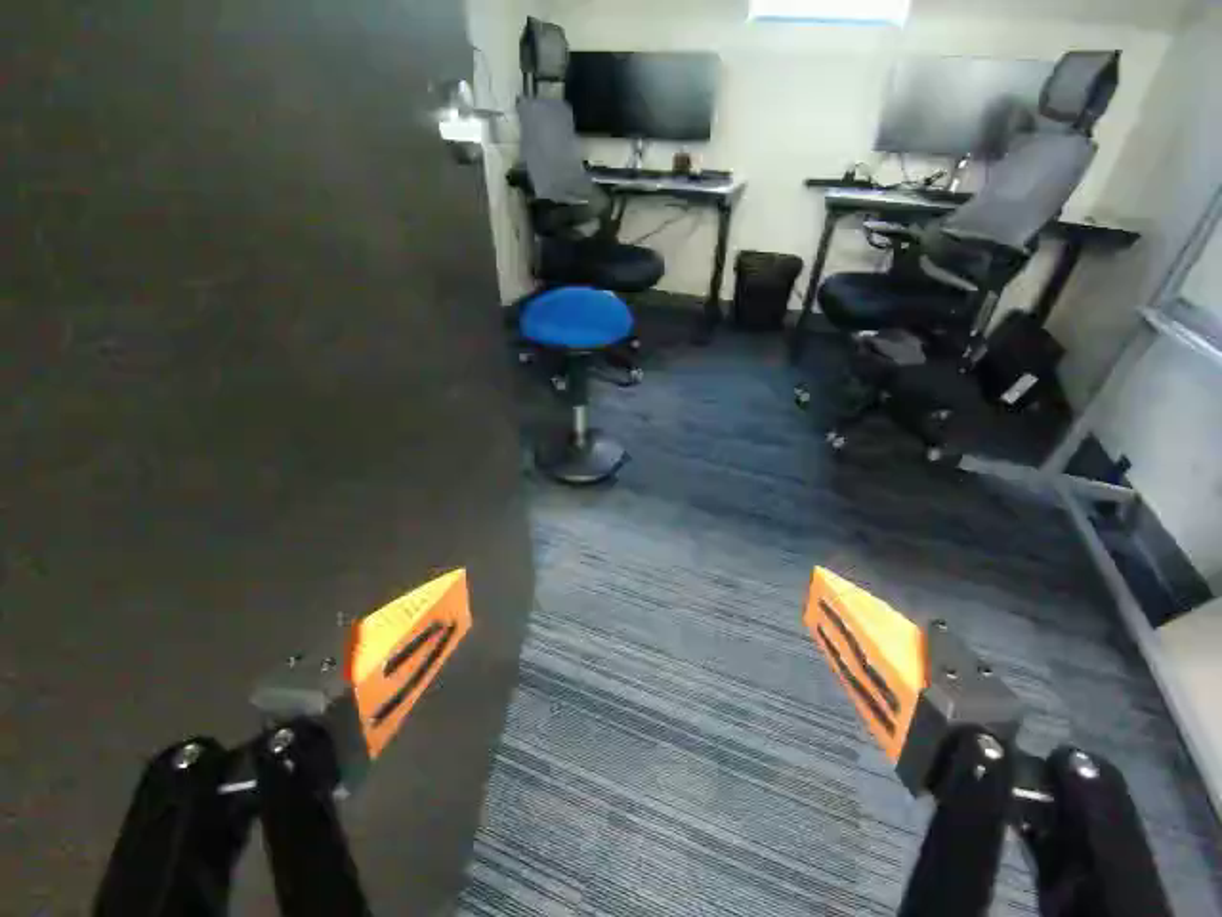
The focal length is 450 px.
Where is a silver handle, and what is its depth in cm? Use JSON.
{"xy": [466, 127], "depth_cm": 53.0}
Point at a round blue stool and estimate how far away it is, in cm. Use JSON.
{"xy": [577, 321], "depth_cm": 124.1}
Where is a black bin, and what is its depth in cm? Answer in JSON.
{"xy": [766, 287], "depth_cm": 254.0}
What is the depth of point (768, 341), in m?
2.585
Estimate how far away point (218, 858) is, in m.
0.096
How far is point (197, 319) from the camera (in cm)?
26.4
